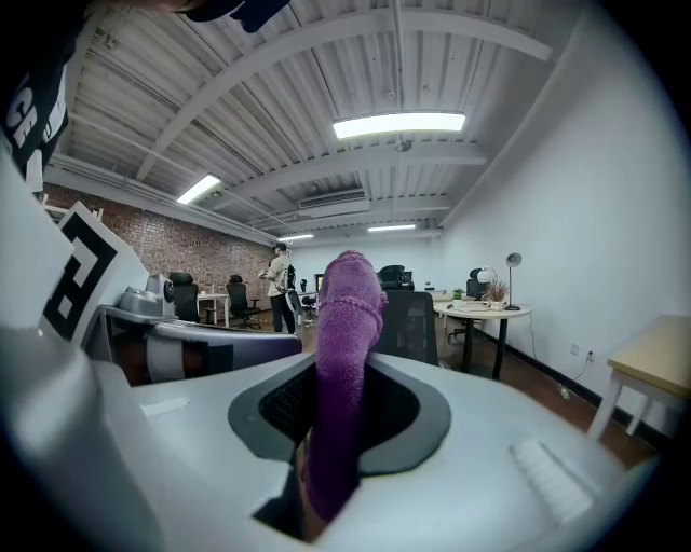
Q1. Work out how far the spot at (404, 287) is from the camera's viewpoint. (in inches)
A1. approximately 48 in

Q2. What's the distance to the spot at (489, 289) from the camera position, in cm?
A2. approximately 113 cm

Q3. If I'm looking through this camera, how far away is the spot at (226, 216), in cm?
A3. approximately 377 cm

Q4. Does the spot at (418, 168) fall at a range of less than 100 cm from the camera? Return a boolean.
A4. false

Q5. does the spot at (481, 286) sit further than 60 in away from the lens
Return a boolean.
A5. true

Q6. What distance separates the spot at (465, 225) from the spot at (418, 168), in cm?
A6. approximately 150 cm

